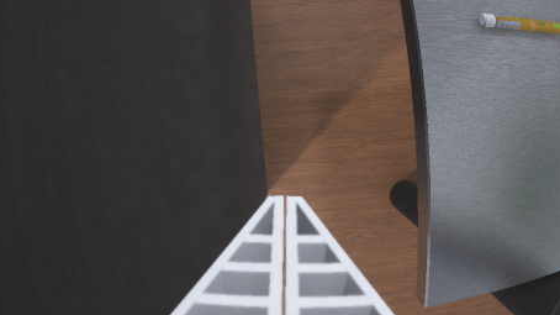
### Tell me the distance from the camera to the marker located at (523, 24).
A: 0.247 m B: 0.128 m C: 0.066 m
A

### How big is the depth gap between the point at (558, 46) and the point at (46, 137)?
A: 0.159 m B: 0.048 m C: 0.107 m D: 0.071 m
A

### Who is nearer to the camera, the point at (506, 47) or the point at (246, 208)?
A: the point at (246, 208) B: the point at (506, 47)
B

